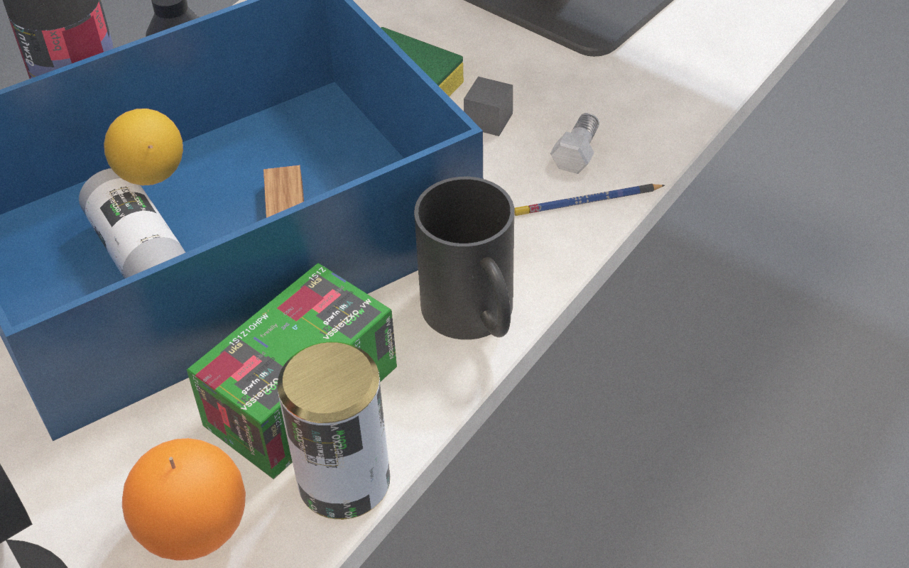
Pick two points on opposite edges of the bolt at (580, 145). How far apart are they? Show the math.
True size ≈ 3.1 cm
Opposite edges: (566, 132), (592, 156)
Size in the image = sqrt((592 - 566)^2 + (156 - 132)^2) = 35 px
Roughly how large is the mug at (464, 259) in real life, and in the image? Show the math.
True size ≈ 12.7 cm
Opposite edges: (464, 177), (464, 339)
Size in the image = 339 - 177 = 162 px
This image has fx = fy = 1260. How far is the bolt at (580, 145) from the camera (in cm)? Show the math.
Distance = focal length * true size / size in the image = 1260 * 3.1 / 35 = 111.6 cm
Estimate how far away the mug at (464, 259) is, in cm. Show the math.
Distance = focal length * true size / size in the image = 1260 * 12.7 / 162 = 98.8 cm
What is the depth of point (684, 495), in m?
1.821
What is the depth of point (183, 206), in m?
1.091
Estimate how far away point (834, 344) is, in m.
2.003
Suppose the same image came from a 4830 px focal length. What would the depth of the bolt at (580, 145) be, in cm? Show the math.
Distance = focal length * true size / size in the image = 4830 * 3.1 / 35 = 427.8 cm
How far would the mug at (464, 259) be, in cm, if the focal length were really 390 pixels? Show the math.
Distance = focal length * true size / size in the image = 390 * 12.7 / 162 = 30.6 cm
